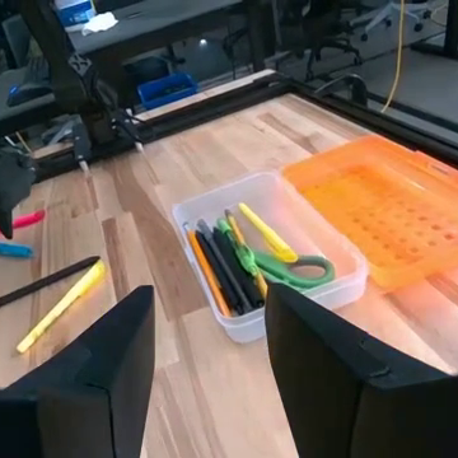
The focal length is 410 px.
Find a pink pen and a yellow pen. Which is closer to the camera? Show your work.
Pink pen: pixel (27, 220), depth ≈ 63.3 cm
Yellow pen: pixel (94, 274), depth ≈ 47.6 cm
Depths: 47.6 < 63.3
Answer: yellow pen
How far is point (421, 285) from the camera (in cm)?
34.7
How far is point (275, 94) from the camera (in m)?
0.79
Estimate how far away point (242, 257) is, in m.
0.40
